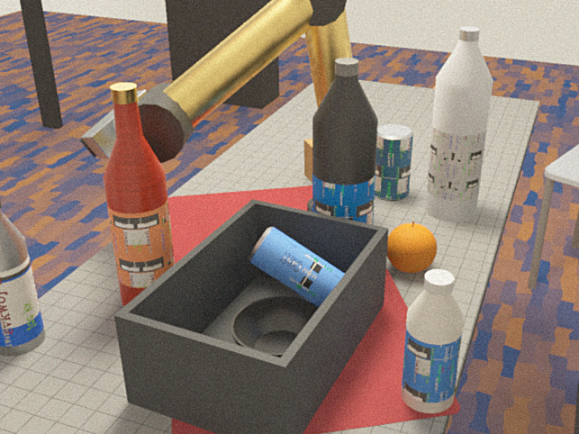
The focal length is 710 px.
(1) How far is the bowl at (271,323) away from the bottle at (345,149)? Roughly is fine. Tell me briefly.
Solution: It comes to 245 mm.
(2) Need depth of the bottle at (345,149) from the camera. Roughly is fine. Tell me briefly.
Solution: Around 920 mm.
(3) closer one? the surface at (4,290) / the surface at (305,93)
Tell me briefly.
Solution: Closer: the surface at (4,290)
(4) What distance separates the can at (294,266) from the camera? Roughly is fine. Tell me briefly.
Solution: The can at (294,266) sits about 874 mm away.
